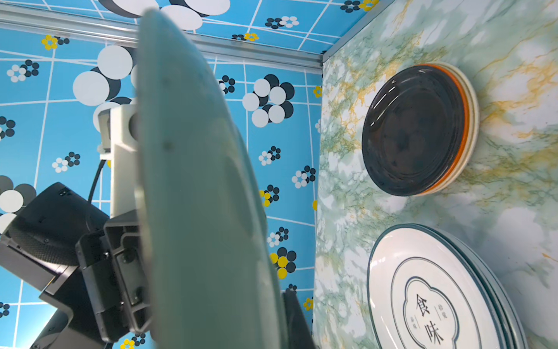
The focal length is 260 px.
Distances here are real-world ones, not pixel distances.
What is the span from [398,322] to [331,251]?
0.695 feet

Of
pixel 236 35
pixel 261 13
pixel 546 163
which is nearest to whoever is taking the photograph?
pixel 546 163

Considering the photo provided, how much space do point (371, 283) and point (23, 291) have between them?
726mm

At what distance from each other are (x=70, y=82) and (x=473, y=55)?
740mm

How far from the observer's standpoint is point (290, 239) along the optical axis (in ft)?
2.302

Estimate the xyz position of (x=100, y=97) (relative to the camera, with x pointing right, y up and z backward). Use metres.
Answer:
(-0.420, 0.170, -0.568)

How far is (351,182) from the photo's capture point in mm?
490

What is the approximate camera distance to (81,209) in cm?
22.0

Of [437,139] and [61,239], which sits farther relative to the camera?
[437,139]

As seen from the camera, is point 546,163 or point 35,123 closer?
point 546,163

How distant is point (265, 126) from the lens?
673 millimetres

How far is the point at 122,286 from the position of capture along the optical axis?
154mm

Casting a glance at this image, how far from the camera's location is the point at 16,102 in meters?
0.526

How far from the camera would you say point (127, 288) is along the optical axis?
153mm

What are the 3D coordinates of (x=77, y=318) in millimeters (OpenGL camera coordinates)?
(-175, -116, -217)

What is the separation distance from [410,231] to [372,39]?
30.2cm

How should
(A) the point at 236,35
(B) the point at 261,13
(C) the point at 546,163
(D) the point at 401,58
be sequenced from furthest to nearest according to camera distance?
(A) the point at 236,35
(B) the point at 261,13
(D) the point at 401,58
(C) the point at 546,163

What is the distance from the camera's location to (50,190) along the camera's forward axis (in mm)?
210

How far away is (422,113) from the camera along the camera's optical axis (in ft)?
1.081

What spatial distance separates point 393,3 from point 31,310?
914 mm

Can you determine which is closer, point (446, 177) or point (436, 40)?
point (446, 177)

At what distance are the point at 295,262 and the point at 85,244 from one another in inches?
23.43

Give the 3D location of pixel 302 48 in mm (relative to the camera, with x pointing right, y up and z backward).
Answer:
(57, 300, -652)
